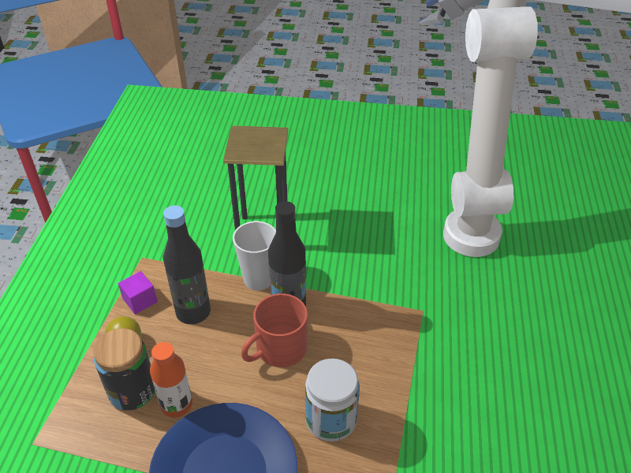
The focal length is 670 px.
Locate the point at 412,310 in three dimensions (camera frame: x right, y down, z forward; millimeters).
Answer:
(167, 128, 1159)

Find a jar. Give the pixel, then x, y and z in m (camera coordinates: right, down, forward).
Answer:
(331, 400), at (0.022, 0.221, 0.910)

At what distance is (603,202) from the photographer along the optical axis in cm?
135.9

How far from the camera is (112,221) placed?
1.31 m

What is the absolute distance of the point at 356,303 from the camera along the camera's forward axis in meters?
1.17

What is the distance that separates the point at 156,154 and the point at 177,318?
46.7cm

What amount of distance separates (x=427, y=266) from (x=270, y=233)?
30.0 centimetres

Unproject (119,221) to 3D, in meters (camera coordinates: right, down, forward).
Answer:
(-0.383, -0.029, 1.314)

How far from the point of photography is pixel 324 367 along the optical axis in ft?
3.10

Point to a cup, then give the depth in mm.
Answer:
(254, 260), 1122 mm

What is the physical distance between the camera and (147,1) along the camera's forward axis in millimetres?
2352

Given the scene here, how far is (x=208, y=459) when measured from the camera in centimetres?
96.1

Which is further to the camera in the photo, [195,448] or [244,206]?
[244,206]

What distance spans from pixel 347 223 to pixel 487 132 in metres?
0.33

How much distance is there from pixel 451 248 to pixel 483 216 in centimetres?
9.4

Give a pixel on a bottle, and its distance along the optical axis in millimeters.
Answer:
(184, 270), 1042 millimeters

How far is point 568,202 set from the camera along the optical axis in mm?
1359

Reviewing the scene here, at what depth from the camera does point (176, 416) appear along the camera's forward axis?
1.01 metres

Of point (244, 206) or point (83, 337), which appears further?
point (244, 206)

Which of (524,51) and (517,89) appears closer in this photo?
(524,51)
